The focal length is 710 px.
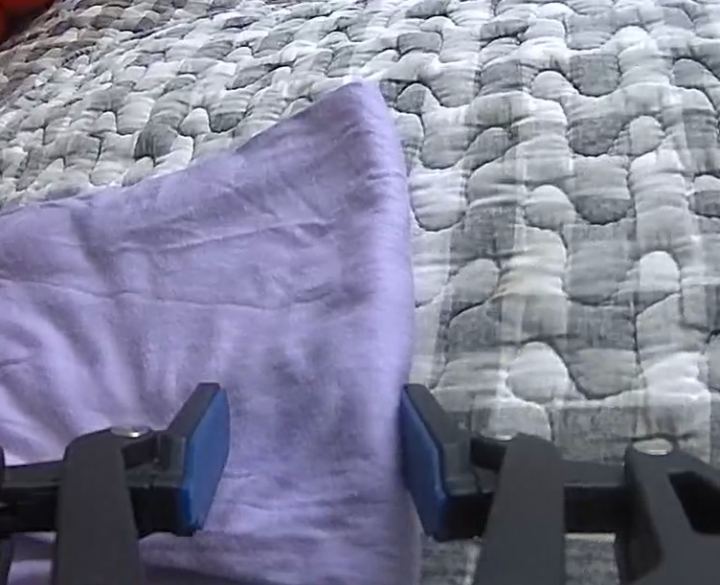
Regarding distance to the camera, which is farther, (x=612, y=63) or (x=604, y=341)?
(x=612, y=63)

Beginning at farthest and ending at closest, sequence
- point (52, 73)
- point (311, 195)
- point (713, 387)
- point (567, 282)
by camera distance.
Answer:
point (52, 73), point (311, 195), point (567, 282), point (713, 387)

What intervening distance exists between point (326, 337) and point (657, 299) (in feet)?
0.276

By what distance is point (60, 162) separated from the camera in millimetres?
290

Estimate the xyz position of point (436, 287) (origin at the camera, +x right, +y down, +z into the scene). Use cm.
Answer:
(2.1, -0.1, 19.4)

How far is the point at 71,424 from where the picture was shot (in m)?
0.196

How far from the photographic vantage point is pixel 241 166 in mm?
233

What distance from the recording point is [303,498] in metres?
0.154

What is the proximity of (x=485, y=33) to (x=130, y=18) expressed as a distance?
28.5 centimetres

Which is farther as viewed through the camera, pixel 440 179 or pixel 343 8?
pixel 343 8

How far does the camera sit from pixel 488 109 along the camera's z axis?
0.739 ft

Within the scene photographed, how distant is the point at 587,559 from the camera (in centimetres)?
12.5

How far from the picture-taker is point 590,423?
0.514 feet

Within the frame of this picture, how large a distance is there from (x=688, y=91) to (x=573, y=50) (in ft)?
0.157

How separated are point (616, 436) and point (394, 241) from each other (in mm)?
79

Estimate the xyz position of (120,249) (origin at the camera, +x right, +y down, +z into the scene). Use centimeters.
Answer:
(-8.1, -1.4, 23.3)

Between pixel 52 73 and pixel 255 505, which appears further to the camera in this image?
pixel 52 73

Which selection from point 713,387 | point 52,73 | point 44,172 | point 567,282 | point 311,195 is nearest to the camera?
point 713,387

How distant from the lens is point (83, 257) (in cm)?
23.7

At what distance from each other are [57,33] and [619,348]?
437 mm

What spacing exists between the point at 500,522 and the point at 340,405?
90mm

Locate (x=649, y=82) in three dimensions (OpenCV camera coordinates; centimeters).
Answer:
(9.3, -6.5, 20.7)

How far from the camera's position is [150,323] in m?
0.210
